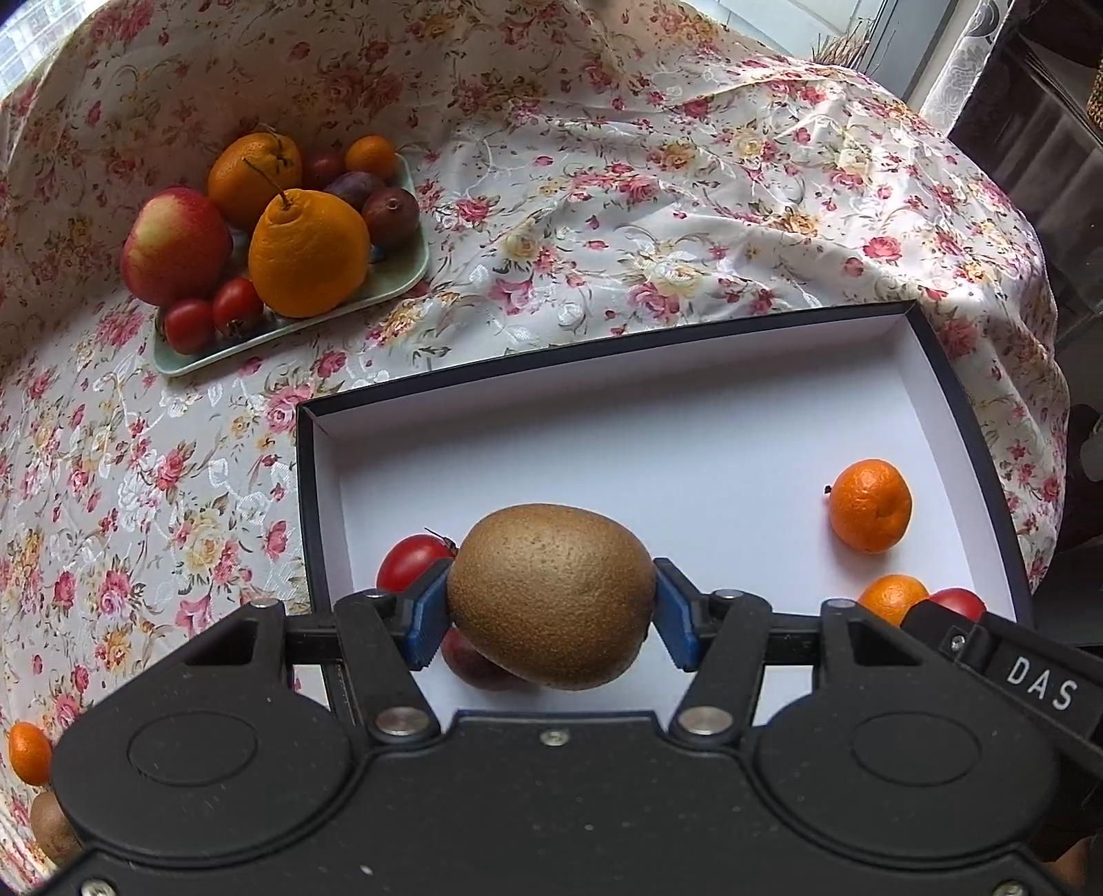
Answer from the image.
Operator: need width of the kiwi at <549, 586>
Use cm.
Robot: 5.1 cm
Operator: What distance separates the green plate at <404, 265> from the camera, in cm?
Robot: 27.0 cm
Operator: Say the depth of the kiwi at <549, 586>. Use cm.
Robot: 11.6 cm
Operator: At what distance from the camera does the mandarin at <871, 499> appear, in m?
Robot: 0.195 m
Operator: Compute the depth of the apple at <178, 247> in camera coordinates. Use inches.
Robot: 8.3 in
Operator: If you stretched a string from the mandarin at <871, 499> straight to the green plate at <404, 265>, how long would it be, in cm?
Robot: 26.8 cm
